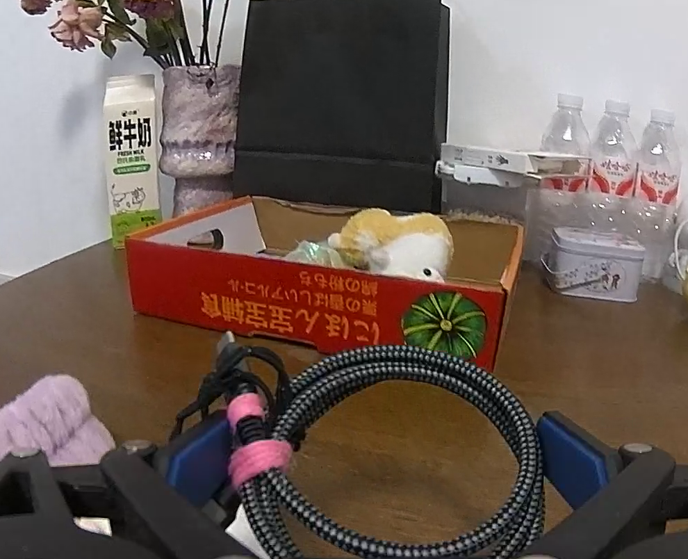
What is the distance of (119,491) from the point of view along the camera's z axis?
7.3 centimetres

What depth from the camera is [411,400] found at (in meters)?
0.327

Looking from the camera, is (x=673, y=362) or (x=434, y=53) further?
(x=434, y=53)

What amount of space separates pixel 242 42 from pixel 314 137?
0.242 meters

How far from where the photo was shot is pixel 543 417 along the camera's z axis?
12.4cm

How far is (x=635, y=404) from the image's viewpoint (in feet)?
1.025

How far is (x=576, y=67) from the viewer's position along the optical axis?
22.48 inches

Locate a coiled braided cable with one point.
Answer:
(387, 447)

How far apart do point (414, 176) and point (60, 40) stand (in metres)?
0.473

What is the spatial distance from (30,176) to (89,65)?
275 millimetres

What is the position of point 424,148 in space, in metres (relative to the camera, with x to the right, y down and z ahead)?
(0.087, -0.144, 0.548)

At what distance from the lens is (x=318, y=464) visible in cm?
26.5

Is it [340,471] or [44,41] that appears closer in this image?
[340,471]

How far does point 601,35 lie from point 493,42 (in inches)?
5.63

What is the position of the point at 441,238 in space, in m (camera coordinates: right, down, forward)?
(0.081, -0.034, 0.427)

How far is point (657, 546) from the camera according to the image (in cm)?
5.1

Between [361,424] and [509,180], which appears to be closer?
[361,424]

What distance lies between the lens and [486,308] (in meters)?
0.328
